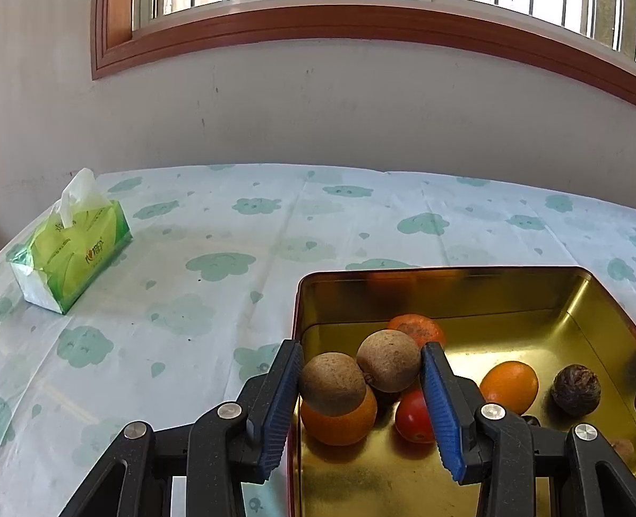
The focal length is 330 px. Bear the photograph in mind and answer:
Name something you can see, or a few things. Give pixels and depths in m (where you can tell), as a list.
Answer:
- bench [145,329]: 0.238 m
- green tissue pack [72,250]
- gold tin [596,307]: 0.189 m

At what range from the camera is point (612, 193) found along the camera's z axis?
51.6cm

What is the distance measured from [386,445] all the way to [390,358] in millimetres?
89

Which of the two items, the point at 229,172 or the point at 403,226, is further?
the point at 229,172

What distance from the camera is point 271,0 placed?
1.737 feet

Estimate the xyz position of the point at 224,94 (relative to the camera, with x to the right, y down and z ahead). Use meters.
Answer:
(-0.199, -0.330, 0.586)

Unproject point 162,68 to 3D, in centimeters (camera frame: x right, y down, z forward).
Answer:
(-35.2, -40.7, 56.5)

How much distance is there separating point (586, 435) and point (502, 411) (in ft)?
0.084

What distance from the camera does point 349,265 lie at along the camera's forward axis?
304mm

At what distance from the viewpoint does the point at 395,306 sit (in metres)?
0.226

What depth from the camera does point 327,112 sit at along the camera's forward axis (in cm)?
57.6

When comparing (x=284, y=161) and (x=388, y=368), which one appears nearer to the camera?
(x=388, y=368)

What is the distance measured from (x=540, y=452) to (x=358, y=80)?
23.87 inches

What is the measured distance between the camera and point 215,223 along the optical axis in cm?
37.5

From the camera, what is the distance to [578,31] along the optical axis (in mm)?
488

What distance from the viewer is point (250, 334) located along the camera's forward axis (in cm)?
23.5

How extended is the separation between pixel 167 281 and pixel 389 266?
0.212m

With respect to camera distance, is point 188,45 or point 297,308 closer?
point 297,308
